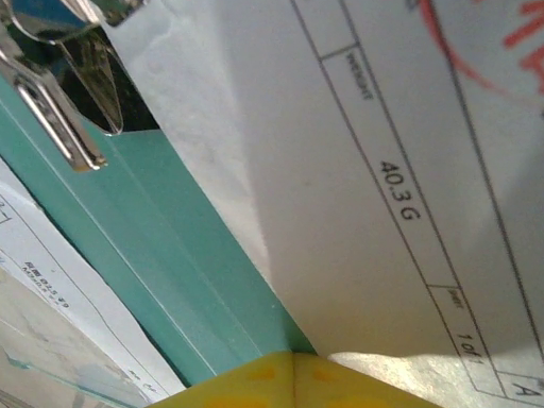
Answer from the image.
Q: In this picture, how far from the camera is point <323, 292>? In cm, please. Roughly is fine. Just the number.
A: 7
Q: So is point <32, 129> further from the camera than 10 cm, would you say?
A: no
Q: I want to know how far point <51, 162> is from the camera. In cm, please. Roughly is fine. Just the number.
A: 9
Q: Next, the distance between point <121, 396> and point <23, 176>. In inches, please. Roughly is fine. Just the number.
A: 5
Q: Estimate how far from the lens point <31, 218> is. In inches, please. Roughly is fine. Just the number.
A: 4
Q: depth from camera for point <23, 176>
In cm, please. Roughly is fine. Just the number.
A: 10
